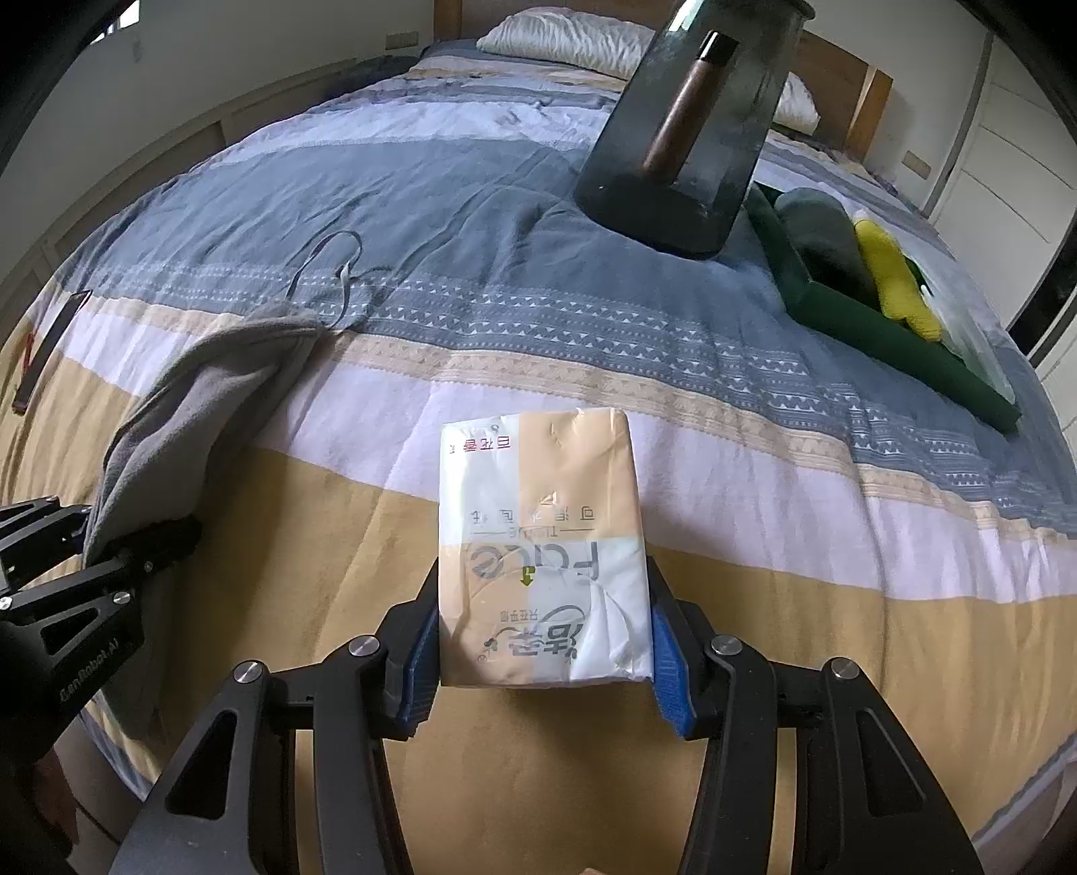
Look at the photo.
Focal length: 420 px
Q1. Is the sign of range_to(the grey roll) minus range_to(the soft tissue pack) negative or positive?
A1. positive

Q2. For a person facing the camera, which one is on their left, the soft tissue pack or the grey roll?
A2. the grey roll

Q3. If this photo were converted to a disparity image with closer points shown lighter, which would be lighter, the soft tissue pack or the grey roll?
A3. the soft tissue pack

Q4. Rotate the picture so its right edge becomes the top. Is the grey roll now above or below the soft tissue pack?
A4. above

